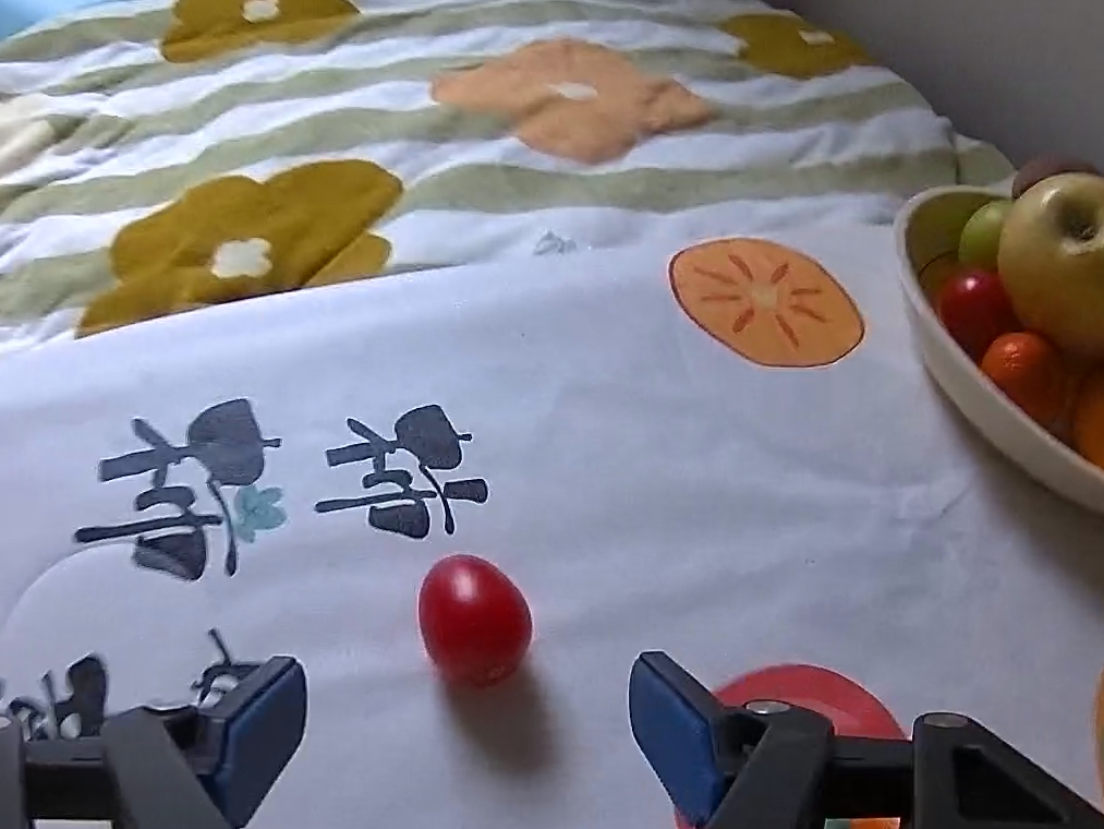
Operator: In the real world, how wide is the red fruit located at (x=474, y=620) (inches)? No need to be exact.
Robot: About 1 inch
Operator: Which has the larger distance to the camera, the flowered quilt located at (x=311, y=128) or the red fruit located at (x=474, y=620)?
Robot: The flowered quilt
